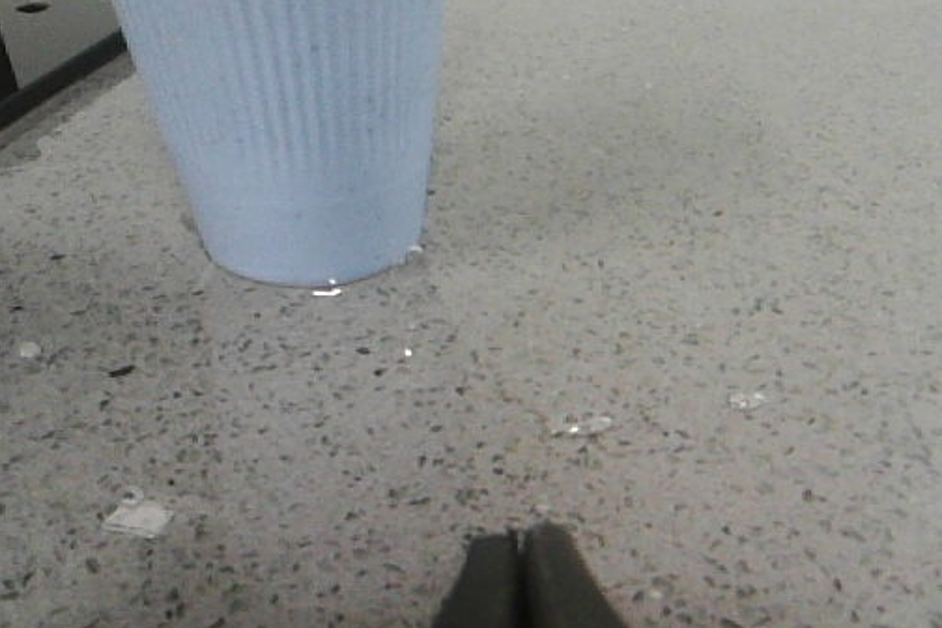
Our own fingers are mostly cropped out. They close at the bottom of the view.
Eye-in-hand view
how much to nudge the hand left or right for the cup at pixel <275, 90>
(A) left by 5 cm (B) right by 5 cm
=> (A)
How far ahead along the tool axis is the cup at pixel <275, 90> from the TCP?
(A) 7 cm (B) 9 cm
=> (B)
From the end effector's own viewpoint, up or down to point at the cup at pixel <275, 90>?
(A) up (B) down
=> (A)
